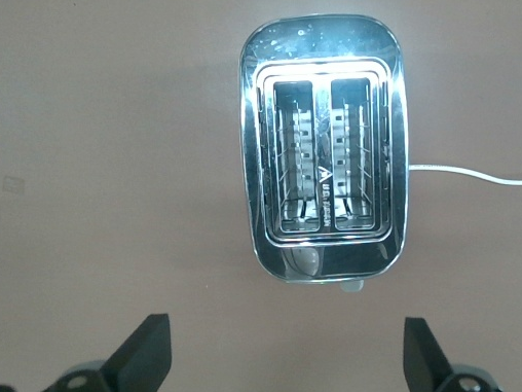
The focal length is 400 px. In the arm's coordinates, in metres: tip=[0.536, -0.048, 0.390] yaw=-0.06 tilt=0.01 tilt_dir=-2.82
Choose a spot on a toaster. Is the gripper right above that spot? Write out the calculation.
Toaster: pixel (323, 176)
Spot straight below the gripper: (305, 215)
Error right in the image ≈ 0.018 m
Error up in the image ≈ 0.040 m
Image right, in the arm's axes = (cos(yaw), sin(yaw)) = (cos(-0.06), sin(-0.06)) = (0.998, -0.060)
Image up, in the arm's axes = (-sin(yaw), cos(yaw)) = (0.060, 0.998)
Move = error right × image right + error up × image up = 0.018 × (0.998, -0.060) + 0.040 × (0.060, 0.998) = (0.020, 0.039) m
Goal = tip + move = (0.536, -0.048) + (0.020, 0.039) = (0.556, -0.009) m
Distance to move = √(0.020² + 0.039²) = 0.044 m
Lined up (within 0.02 m)? 0.044 ≥ 0.02, so no
